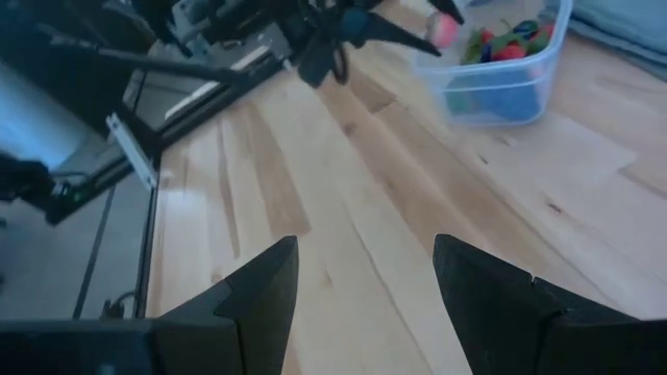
Quick one: lateral offset from the jaws to the grey cloth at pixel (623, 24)?
right by 26.2 cm
how much further does the gripper need to advance to be level with the grey cloth
roughly 25.9 cm
Vertically, in the tool's frame, how far is it from the tool tip's line to the grey cloth?
up by 9.0 cm
